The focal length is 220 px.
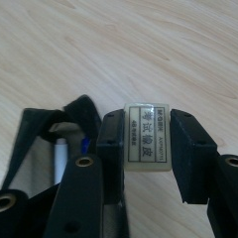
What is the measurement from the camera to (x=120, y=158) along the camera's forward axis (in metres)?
0.079

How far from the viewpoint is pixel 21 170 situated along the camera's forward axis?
0.231m

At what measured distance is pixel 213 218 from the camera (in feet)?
0.229

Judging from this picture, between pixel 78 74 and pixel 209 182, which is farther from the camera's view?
pixel 78 74

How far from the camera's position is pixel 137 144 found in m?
0.104

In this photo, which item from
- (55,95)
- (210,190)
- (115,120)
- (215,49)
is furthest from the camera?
(215,49)

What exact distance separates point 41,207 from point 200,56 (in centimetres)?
28.5

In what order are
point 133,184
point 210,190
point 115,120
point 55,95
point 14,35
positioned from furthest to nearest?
point 14,35 > point 55,95 > point 133,184 > point 115,120 > point 210,190

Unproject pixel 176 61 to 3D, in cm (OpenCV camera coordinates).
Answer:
(7.8, -7.8, 28.9)

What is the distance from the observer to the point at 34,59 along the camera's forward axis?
29.9cm

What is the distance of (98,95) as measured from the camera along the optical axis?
269 millimetres

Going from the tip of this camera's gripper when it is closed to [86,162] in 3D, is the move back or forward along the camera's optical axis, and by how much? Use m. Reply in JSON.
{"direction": "back", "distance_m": 0.037}

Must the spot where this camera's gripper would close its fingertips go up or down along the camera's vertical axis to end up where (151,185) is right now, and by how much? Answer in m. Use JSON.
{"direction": "down", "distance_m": 0.062}

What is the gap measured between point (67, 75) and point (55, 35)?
0.080m

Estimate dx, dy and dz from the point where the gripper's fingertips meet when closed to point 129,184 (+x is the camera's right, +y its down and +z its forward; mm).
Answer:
(-2, 61, 108)

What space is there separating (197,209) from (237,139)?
0.091 metres

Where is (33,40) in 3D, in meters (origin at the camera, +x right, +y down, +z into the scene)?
(-0.124, -0.115, 0.315)

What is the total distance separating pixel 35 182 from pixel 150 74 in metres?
0.186

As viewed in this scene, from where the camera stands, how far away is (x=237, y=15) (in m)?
0.325

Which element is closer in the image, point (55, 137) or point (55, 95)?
point (55, 137)

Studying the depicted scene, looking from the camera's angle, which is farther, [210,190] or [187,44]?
[187,44]

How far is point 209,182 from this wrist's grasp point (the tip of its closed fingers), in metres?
0.045

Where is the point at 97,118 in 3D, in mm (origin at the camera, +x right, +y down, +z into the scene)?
(-18, 0, 188)

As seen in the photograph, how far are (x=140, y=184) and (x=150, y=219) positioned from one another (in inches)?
1.32

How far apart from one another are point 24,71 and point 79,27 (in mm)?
106

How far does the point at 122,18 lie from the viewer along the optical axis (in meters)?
0.330

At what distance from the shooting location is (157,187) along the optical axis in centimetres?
21.7
